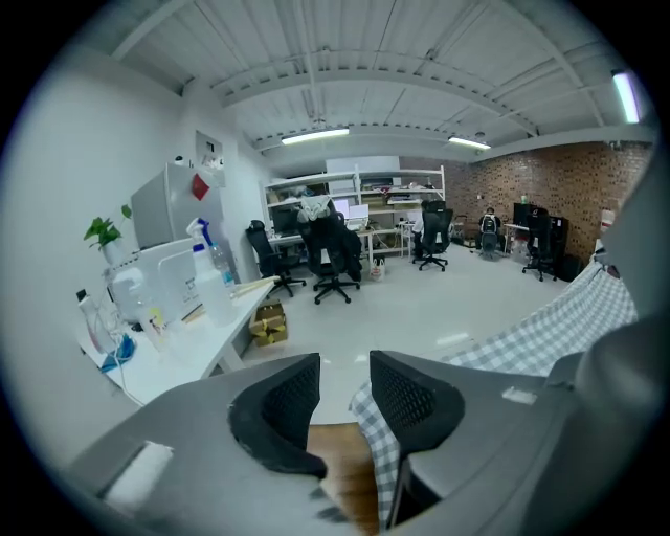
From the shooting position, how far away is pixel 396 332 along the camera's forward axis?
131.4 centimetres

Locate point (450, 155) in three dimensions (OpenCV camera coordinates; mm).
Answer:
(2936, -3029, 3027)

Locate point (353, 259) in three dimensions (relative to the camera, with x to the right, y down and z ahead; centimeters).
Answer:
(16.4, -13.0, 170.3)

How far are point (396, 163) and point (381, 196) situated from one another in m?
3.313

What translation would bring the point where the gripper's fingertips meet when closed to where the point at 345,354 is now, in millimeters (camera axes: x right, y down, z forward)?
(53, 606, 1045)

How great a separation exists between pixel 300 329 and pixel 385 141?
411.5 cm

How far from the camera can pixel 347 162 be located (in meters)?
4.636

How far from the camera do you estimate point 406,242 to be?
324.5 cm

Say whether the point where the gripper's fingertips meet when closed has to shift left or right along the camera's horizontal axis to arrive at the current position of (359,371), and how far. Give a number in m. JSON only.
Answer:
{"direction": "right", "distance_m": 0.143}

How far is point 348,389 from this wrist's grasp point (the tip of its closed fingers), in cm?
104.8

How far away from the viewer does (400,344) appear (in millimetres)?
1174

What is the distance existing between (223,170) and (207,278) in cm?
196.0

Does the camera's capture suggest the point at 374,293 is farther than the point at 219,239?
Yes

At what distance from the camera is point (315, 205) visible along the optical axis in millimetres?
1340

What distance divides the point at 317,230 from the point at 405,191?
96.07 inches

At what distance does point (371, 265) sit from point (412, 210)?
151.5 centimetres

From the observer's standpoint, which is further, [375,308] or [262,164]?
[262,164]

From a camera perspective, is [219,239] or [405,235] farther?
[405,235]

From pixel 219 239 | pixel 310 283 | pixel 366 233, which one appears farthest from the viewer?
pixel 310 283

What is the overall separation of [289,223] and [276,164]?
1.682 metres

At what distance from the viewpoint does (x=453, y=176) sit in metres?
4.009

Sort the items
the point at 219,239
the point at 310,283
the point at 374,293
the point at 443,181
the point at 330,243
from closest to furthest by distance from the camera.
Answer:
the point at 219,239 → the point at 330,243 → the point at 374,293 → the point at 310,283 → the point at 443,181

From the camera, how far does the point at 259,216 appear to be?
9.176 feet

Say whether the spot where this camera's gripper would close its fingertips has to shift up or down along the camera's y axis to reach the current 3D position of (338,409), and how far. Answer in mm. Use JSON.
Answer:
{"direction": "down", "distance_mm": 771}

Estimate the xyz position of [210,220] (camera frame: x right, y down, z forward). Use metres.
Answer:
(-0.941, -0.376, 0.947)

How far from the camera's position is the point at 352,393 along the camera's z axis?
85.0 centimetres

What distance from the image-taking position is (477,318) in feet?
4.072
